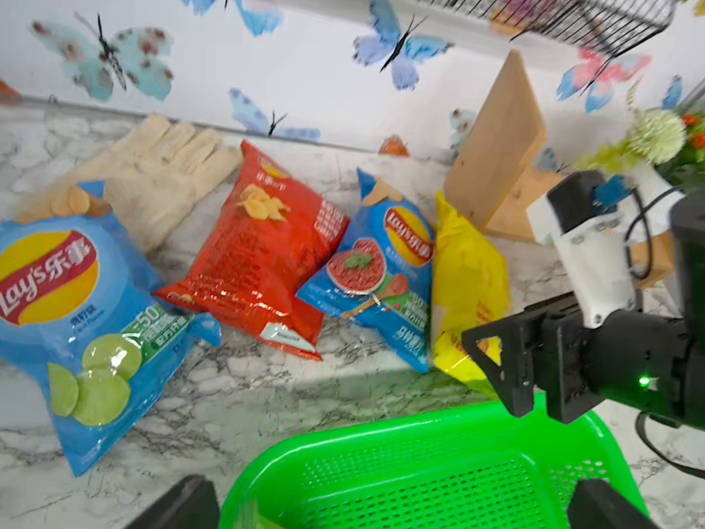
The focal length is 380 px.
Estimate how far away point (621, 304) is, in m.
0.238
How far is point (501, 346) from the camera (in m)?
0.247
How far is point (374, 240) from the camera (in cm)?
42.9
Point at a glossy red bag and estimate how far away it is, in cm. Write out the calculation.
Position in the image: (266, 252)
Edges: (237, 328), (315, 192)
Apparent size = sqrt((315 - 237)**2 + (328 - 192)**2) = 157 px
Real size ~ 17.5 cm
Distance = focal length * real size / apparent size = 380 * 17.5 / 157 = 42.4 cm
